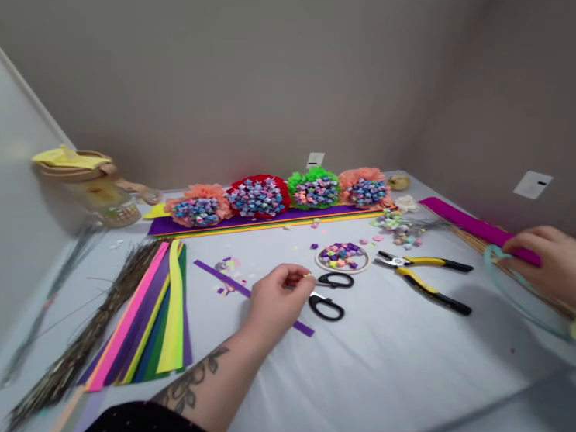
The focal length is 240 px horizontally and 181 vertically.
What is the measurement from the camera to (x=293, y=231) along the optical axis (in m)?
0.49

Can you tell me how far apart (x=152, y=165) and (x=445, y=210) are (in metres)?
1.19

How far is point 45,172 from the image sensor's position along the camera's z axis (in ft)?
1.26

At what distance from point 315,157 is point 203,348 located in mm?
523

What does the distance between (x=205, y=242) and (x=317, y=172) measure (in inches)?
11.25

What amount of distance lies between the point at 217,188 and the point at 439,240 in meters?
0.46

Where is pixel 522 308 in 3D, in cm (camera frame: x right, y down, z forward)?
(34.3, 17.8, 35.4)

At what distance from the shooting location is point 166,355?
31.9 centimetres

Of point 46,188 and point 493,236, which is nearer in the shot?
point 46,188

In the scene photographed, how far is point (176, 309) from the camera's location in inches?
14.45

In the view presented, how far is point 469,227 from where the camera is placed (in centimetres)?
49.6

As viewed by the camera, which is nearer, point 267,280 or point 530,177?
point 267,280

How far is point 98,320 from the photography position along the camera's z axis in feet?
1.13

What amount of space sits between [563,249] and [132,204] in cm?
66.1

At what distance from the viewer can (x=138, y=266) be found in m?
0.41

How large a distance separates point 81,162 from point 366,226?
510 millimetres

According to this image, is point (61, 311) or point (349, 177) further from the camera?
point (349, 177)

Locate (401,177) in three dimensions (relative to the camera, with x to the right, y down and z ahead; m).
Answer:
(0.291, -0.130, 0.594)

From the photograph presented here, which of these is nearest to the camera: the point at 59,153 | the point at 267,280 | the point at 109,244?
the point at 267,280

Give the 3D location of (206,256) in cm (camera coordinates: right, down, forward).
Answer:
(-13.9, 9.2, 44.0)

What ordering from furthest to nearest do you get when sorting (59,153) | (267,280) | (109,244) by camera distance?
1. (109,244)
2. (59,153)
3. (267,280)

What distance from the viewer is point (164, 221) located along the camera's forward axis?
498 millimetres

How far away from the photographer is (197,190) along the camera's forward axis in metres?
0.46
